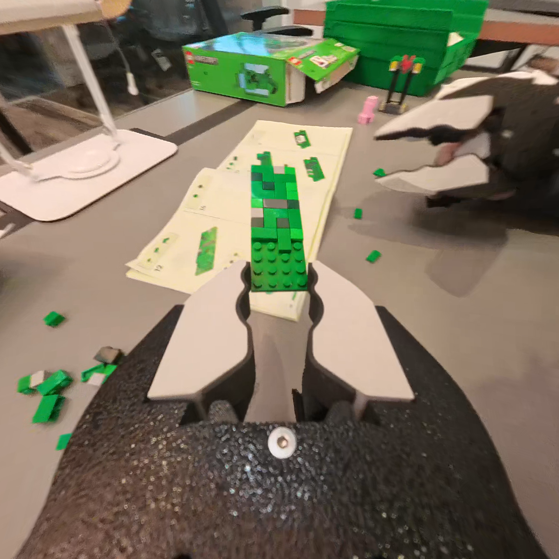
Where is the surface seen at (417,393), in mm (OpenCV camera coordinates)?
(37, 31, 63)

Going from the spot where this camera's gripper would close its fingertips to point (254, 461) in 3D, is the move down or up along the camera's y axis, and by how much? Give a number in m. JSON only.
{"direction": "down", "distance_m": 0.045}

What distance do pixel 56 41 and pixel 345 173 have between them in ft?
12.62

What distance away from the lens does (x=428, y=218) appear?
28.2 cm

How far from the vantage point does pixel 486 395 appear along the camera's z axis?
167 mm

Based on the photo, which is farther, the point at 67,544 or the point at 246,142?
the point at 246,142

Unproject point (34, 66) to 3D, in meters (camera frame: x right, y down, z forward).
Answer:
(-2.645, -2.299, 2.535)

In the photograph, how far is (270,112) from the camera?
484 millimetres

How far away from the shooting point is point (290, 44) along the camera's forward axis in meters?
0.50

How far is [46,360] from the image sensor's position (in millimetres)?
185

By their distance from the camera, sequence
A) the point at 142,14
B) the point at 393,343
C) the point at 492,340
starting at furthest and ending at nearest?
the point at 142,14 > the point at 492,340 > the point at 393,343

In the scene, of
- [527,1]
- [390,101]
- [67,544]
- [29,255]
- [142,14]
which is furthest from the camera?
[142,14]

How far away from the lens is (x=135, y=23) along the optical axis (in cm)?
253.3

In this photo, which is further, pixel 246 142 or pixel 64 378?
pixel 246 142

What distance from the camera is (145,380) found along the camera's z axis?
0.07 metres

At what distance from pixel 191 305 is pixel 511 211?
38.6 centimetres

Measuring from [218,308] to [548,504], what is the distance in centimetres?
21.6

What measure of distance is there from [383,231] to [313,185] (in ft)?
0.38

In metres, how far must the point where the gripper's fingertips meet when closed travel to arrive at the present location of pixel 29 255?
0.29

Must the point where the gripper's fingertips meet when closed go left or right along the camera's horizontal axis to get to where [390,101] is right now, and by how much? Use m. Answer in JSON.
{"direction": "right", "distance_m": 0.220}

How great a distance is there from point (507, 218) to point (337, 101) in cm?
42.2

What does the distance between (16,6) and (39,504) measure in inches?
16.48

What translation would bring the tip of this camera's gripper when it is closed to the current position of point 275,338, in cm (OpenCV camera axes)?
(-0.3, 5.8, 5.1)

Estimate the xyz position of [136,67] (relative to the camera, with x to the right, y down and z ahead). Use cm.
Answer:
(-164.1, -243.5, 268.9)

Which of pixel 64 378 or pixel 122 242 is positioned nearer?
pixel 64 378

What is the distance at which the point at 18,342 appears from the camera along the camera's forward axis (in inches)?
7.65

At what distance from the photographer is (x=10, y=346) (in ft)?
0.63
